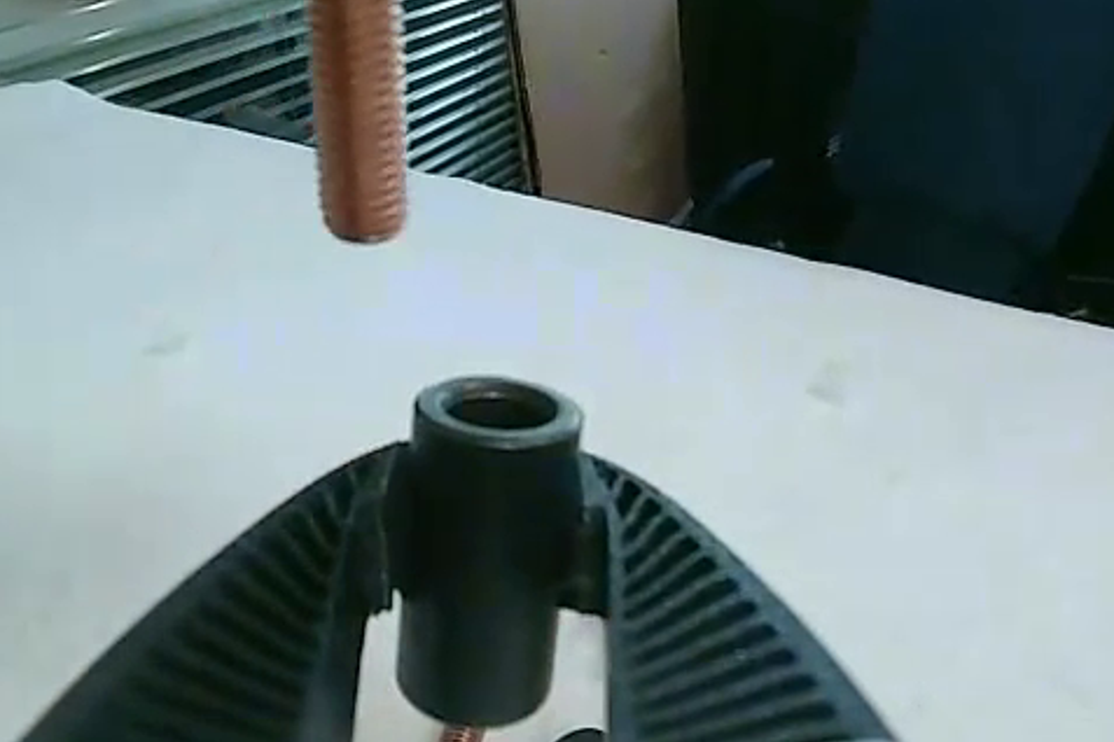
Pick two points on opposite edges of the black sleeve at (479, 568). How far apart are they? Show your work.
True span ≈ 4.3 cm
Opposite edges: (464, 729), (497, 376)
Span in pixels = √((497 − 464)² + (729 − 376)²) = 355 px
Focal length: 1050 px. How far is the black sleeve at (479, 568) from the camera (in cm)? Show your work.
Depth = focal length × true span ÷ span in pixels = 1050 × 4.3 ÷ 355 = 12.7 cm
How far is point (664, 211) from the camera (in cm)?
189.3
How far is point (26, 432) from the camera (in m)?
0.365
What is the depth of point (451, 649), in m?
0.125
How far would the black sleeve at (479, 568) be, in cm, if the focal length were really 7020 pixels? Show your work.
Depth = focal length × true span ÷ span in pixels = 7020 × 4.3 ÷ 355 = 85.0 cm
